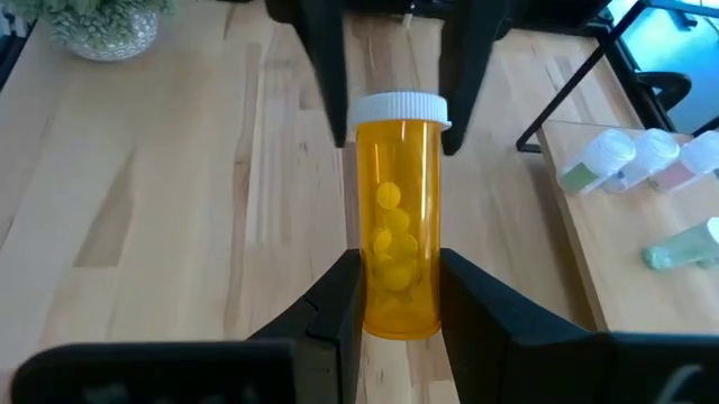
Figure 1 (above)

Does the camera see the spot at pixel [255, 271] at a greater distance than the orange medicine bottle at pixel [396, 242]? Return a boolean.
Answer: True
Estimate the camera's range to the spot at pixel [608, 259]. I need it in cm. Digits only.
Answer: 31.8
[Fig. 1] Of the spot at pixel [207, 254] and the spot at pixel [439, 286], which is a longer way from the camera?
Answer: spot at pixel [207, 254]
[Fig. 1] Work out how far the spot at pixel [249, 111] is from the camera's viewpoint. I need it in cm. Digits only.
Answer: 37.6
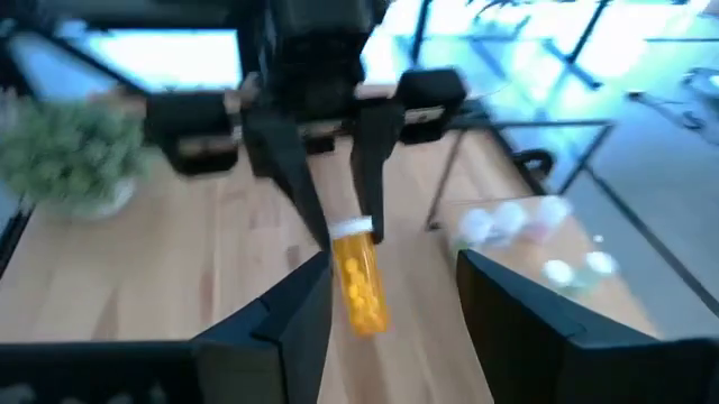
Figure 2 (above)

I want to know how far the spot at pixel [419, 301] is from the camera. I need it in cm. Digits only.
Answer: 45.3
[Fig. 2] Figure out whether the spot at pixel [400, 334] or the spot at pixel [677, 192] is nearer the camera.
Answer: spot at pixel [400, 334]
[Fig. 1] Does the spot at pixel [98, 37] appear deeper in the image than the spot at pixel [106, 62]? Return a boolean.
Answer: False
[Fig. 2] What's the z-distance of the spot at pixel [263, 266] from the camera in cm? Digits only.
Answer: 46.0
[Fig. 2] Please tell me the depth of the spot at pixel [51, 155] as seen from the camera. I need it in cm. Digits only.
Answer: 38.7
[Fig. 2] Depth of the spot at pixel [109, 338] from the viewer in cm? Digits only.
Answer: 37.9
